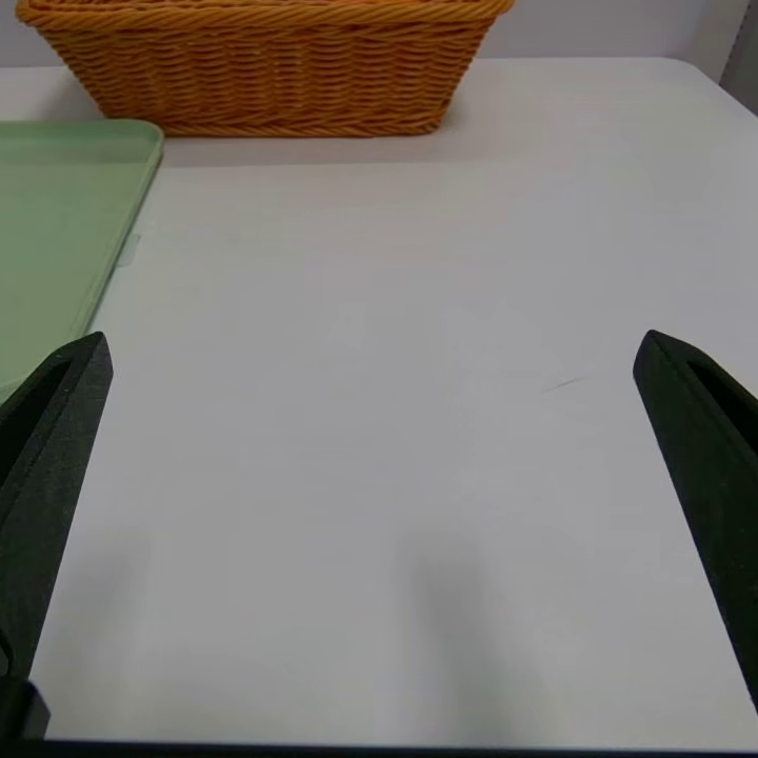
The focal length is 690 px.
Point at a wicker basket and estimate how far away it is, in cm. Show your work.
Location: (205, 66)
Edge pixels: (70, 68), (466, 68)
Span in the image = 466 - 70 = 396 px
Physical span ≈ 24.2 cm
Depth = focal length · physical span / span in the image = 690 · 24.2 / 396 = 42.2 cm
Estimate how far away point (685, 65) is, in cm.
54.8
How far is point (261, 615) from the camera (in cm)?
19.8
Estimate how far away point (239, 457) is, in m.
0.245
